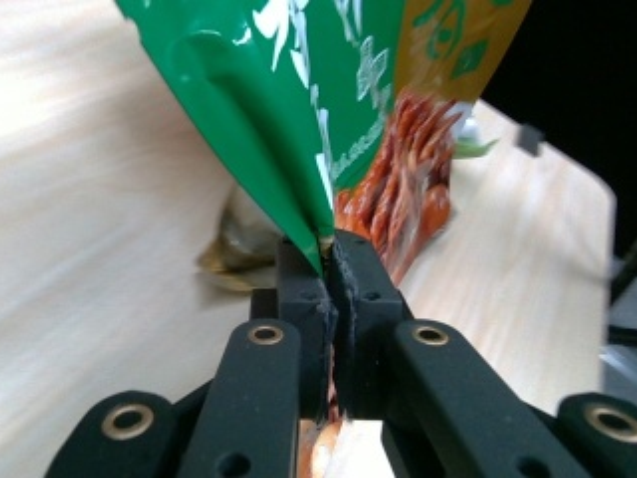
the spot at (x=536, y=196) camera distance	339 mm
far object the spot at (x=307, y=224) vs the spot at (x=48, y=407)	The spot at (x=48, y=407)
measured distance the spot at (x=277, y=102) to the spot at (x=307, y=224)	28 mm
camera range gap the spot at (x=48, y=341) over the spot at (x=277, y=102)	70 mm
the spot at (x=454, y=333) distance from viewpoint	76 mm
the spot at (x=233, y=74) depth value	66 mm
